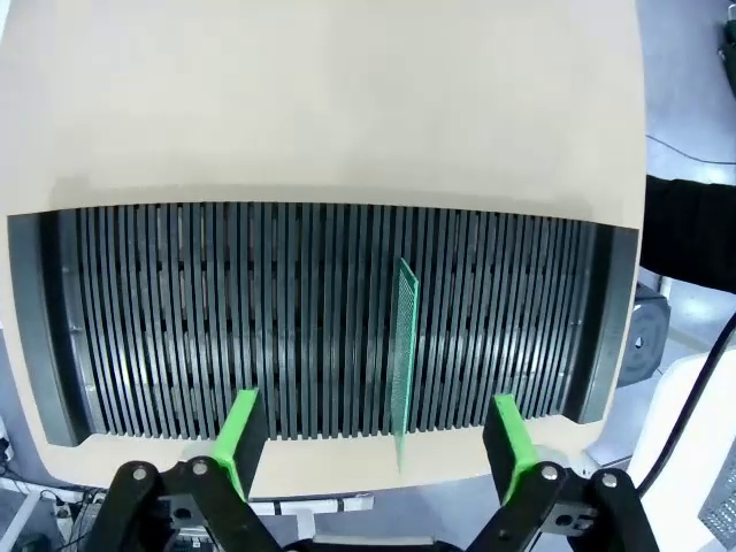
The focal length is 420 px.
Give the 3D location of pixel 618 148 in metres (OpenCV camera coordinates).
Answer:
(0.235, -0.129, 0.321)

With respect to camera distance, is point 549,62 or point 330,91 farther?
point 549,62

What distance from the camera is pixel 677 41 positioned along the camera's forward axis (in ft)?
3.93

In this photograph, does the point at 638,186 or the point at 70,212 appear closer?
the point at 70,212

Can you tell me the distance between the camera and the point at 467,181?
303 millimetres

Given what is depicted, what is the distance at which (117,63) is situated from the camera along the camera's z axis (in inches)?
9.14

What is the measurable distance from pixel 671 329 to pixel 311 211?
73.15 inches

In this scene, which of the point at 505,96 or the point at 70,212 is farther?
the point at 505,96

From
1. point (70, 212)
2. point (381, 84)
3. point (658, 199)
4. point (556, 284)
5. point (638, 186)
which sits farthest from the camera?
point (658, 199)

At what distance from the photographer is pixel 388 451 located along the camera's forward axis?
343 millimetres

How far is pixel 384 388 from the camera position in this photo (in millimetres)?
308

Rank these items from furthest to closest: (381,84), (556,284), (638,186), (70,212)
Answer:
(638,186) → (556,284) → (381,84) → (70,212)

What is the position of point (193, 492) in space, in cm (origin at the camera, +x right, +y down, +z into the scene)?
(-4.2, 5.0, 8.6)

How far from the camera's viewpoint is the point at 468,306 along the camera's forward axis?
0.31m

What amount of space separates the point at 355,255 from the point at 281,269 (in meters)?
0.05

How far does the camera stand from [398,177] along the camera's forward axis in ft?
0.96

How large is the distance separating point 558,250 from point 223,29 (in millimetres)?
306

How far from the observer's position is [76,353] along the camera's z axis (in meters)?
0.25

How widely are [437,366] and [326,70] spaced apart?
0.23 m

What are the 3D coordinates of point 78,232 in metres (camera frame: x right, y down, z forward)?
(-0.198, -0.037, 0.234)

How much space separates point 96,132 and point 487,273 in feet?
1.02

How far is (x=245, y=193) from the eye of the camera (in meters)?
0.28

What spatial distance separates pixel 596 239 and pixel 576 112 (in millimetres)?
114
